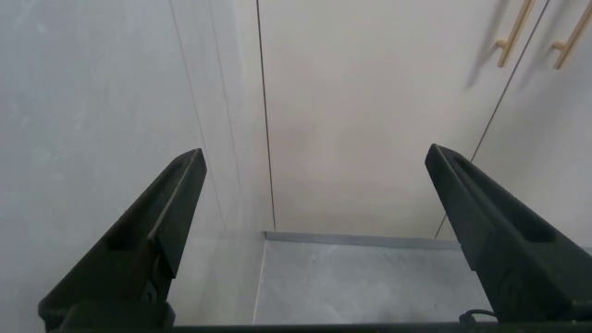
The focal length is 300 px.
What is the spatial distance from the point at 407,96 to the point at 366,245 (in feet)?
1.605

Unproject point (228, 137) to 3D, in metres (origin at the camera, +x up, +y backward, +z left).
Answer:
(0.046, -0.431, 0.095)

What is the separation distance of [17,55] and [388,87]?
471mm

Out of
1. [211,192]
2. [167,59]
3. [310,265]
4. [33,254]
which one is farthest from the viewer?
[310,265]

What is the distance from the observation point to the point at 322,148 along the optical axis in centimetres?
58.9

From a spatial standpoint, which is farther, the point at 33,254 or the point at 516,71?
the point at 516,71

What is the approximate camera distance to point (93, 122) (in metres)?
0.167

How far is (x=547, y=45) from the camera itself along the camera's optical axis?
0.448 m

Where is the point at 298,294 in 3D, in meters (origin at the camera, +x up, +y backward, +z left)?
(-0.310, -0.748, -0.007)

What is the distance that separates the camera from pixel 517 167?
23.80 inches

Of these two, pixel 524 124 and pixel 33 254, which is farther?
pixel 524 124

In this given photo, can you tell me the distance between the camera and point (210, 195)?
0.364 m

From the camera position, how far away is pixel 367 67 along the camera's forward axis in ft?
1.575

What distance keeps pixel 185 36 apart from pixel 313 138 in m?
0.332

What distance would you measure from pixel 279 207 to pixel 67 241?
0.568 metres

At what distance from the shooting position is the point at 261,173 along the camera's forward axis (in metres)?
0.646

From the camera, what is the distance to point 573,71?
469 millimetres
